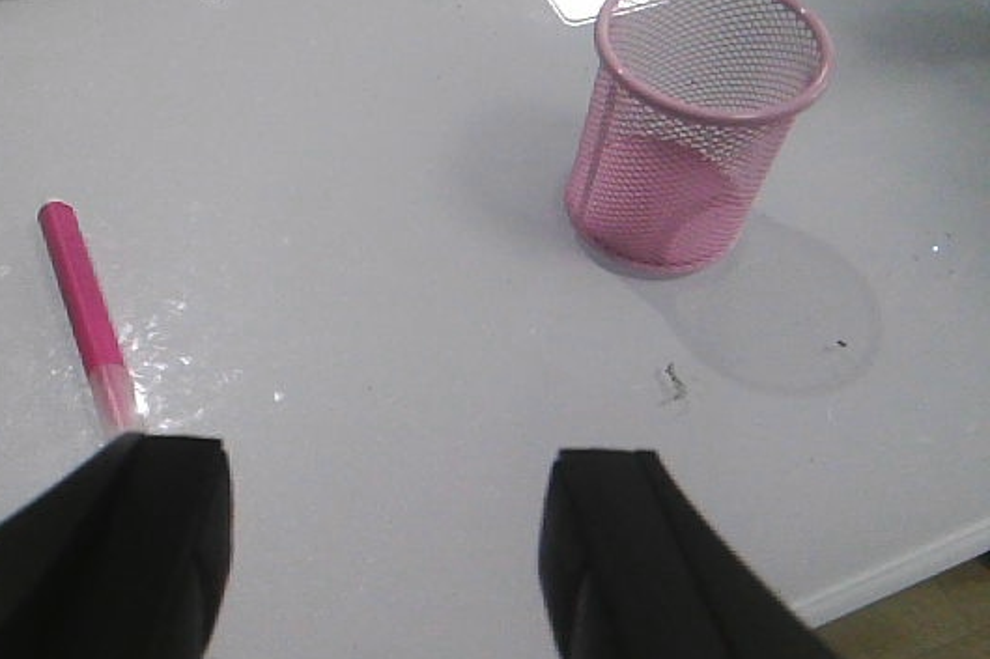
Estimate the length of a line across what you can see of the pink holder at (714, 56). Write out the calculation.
True size ≈ 7.3 cm
Edge pixels: (591, 104), (782, 138)
Size in the image = √((782 − 591)² + (138 − 104)²) = 194 px
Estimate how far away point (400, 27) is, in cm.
50.1
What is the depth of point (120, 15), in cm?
50.6
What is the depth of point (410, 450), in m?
0.356
